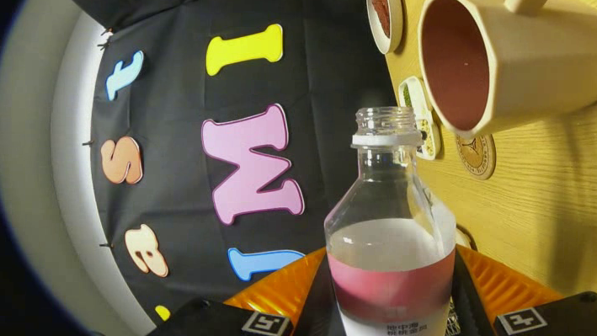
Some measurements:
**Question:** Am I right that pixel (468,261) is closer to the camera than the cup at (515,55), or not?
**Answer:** No

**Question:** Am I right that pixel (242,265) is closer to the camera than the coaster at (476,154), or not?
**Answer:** No

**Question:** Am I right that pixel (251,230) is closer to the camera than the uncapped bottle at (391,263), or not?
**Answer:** No

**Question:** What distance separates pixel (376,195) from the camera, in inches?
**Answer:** ~4.4 inches

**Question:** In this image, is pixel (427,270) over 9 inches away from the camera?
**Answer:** No

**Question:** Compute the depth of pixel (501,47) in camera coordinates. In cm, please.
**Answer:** ~6.4 centimeters

